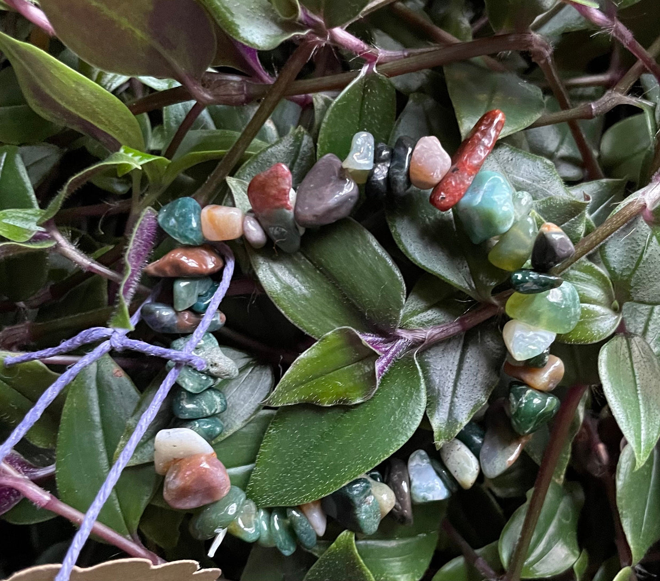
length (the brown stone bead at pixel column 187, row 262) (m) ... 0.012
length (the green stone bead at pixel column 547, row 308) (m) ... 0.011
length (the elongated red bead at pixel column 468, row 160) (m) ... 0.017
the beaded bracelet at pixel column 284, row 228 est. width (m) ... 0.071
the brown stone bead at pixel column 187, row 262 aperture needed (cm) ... 0.5
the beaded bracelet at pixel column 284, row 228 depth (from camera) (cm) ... 12.4
